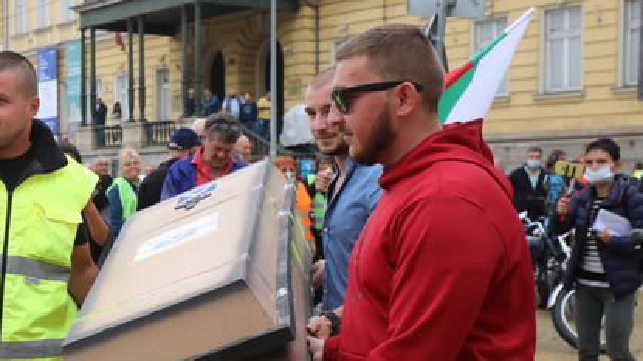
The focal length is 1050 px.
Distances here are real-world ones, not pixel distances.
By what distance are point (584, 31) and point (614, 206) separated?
18234 millimetres

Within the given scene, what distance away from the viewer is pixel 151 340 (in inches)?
88.9

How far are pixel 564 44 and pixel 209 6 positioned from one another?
11.0 metres

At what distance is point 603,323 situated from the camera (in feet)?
24.6

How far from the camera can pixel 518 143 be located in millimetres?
25231

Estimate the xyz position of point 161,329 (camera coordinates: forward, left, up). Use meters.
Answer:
(2.25, 0.35, -0.32)

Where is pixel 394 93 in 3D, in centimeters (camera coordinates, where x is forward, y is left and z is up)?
(237, -16, 19)

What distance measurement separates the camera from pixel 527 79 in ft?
83.8

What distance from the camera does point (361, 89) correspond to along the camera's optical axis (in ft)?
7.78

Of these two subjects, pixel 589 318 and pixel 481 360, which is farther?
pixel 589 318

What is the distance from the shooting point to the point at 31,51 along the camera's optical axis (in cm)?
4162

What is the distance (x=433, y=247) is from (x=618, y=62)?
898 inches

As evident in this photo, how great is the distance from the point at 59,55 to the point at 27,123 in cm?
3849

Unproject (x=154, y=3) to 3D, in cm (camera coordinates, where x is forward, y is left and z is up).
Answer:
(3066, 489, 519)

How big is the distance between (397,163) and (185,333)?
609mm

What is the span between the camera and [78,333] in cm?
237

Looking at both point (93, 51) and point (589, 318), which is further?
point (93, 51)

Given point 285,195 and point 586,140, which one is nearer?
point 285,195

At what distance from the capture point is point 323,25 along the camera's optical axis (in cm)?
3005

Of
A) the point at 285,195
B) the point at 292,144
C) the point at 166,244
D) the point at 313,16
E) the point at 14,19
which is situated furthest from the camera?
the point at 14,19

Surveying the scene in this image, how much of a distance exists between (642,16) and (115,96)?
1998cm

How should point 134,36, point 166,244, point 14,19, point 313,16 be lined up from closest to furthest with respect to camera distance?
point 166,244 → point 313,16 → point 134,36 → point 14,19

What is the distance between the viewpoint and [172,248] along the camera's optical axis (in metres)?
2.71
